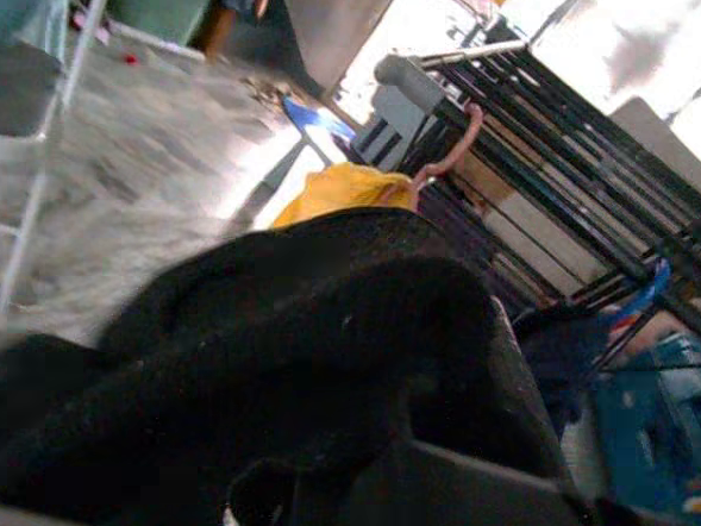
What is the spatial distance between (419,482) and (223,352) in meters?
0.037

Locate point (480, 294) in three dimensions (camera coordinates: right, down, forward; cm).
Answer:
(2.0, 0.5, 7.6)

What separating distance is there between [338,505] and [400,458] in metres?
0.013

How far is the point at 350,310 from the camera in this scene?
71 millimetres

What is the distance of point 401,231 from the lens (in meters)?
0.091

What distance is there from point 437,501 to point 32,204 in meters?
1.014

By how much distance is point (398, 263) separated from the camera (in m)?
0.073

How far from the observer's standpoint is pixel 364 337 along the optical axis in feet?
0.235

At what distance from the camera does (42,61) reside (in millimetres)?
903

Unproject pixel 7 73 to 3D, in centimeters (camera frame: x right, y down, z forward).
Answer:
(-62.1, -34.4, 84.8)

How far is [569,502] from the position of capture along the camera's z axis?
0.150 ft

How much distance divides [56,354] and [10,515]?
4.6cm

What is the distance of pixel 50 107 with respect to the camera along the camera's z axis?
0.874m

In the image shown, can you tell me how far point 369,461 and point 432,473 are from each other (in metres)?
0.015

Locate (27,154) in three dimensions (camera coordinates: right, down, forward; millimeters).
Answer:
(-562, -190, 819)

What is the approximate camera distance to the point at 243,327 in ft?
0.232

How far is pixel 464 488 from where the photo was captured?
4.4 centimetres
